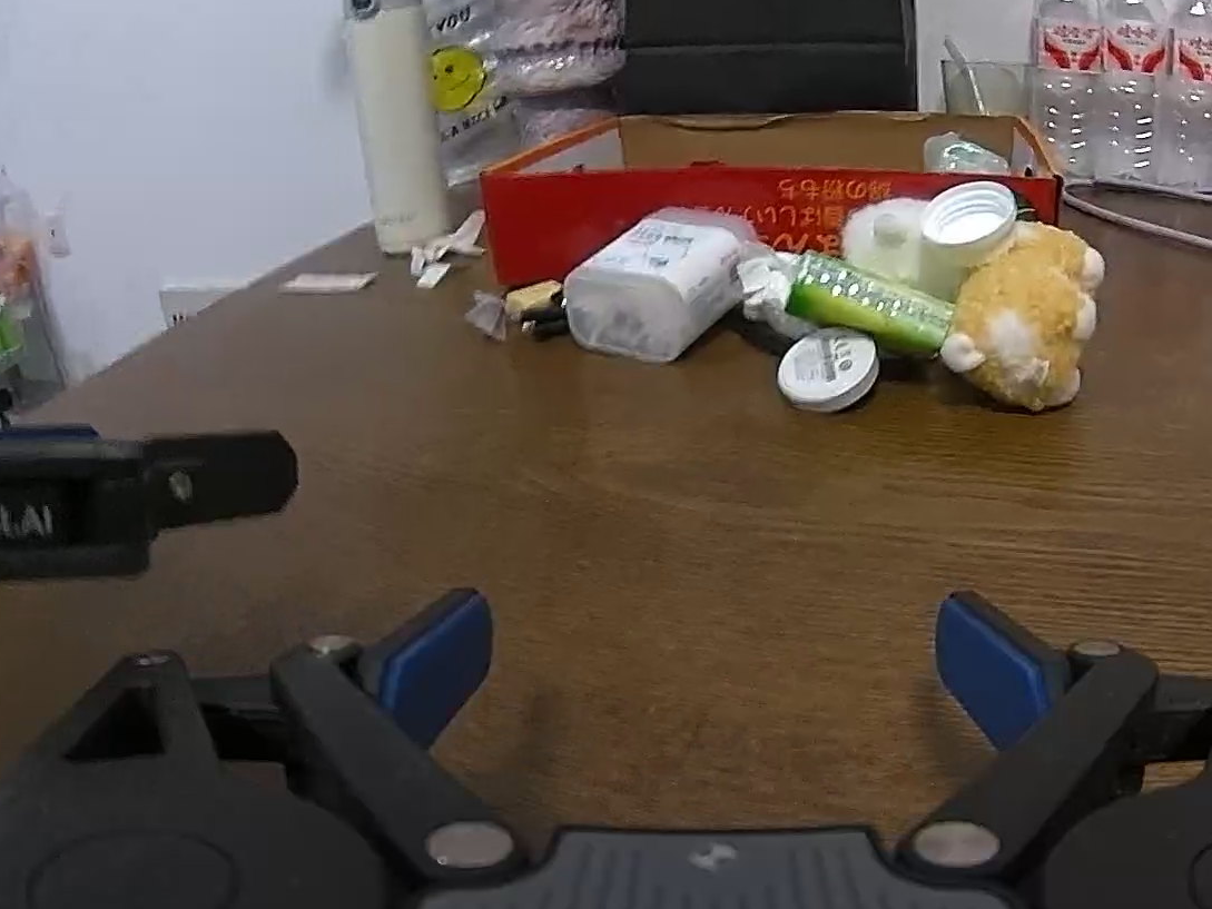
The round white tin located at (827, 371) is the target; the vertical direction the white jar needs to travel in the image is down.
Horizontally in the image, the yellow plush toy is, relative to the round white tin located at (827, 371), to the right.
As the camera sees it, getting the green tube located at (864, 298) to the round white tin located at (827, 371) takes a move of 1 cm left, 3 cm down and 0 cm forward.
With the camera unmoved, the horizontal direction the white jar must move in to be centred is left.
